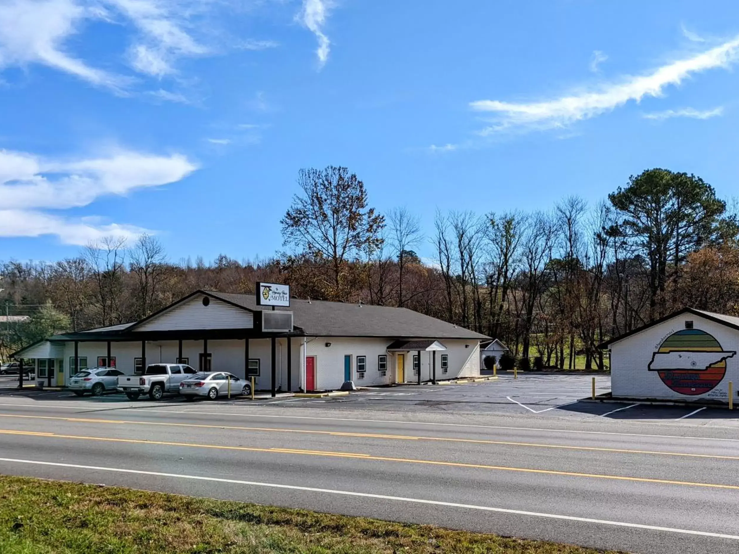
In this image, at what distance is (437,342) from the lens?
43.9m

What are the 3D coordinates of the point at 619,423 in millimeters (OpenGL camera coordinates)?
(7744, -4542, -20303)

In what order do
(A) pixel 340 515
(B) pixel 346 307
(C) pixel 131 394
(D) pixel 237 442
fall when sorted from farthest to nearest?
(B) pixel 346 307, (C) pixel 131 394, (D) pixel 237 442, (A) pixel 340 515

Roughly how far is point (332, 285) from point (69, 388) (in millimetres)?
23377

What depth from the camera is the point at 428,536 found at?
7.28 meters

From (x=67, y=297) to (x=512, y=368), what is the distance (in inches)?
1981

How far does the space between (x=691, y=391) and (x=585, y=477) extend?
1892 centimetres

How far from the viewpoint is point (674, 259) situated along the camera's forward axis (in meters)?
56.3

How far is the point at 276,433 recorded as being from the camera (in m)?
17.2

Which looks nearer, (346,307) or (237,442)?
(237,442)

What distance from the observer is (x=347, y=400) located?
30010 millimetres

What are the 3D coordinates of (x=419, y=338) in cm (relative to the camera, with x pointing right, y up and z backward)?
(326, -405, -4335)

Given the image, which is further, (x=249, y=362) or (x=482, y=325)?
(x=482, y=325)

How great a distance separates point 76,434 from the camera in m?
17.2

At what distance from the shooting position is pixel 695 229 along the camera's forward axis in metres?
54.5

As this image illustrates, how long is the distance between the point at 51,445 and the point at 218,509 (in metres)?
8.71

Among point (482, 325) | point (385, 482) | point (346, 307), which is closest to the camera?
point (385, 482)

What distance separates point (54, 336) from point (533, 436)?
35689 millimetres

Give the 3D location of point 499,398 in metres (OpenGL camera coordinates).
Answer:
(5.90, -5.53, -29.96)

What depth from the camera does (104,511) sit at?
8.46 m

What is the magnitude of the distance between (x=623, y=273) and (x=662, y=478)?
189 ft

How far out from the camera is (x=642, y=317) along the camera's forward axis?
62291mm

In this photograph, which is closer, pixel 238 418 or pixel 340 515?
pixel 340 515
